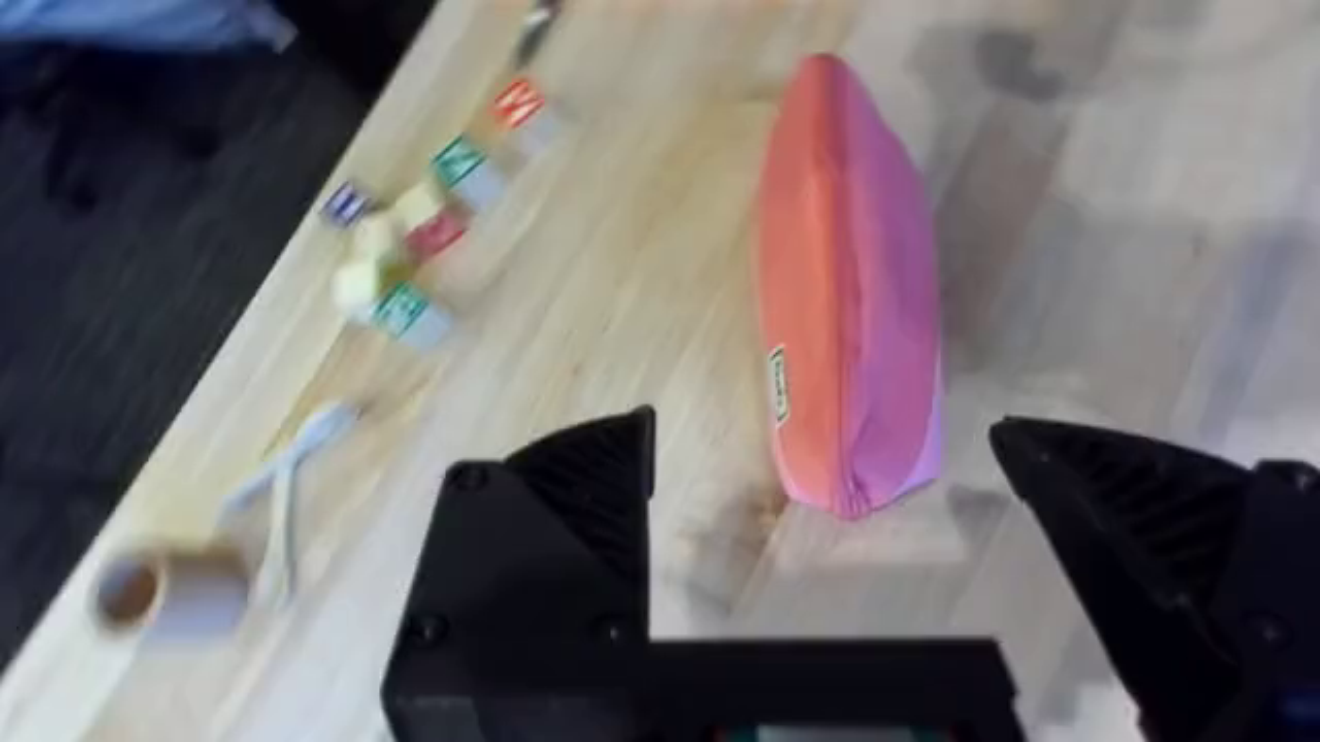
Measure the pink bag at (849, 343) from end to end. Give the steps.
Actual size ≈ 21.5 cm
Opposite edges: (841, 59), (855, 517)
Apparent size = √((855 - 841)² + (517 - 59)²) = 458 px
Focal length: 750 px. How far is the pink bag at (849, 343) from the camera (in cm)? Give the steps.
Depth = focal length · actual size / apparent size = 750 · 21.5 / 458 = 35.2 cm
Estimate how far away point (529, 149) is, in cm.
50.1
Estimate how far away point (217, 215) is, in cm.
187.7
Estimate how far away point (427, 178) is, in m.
0.498
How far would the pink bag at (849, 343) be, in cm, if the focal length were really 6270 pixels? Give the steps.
Depth = focal length · actual size / apparent size = 6270 · 21.5 / 458 = 294.3 cm
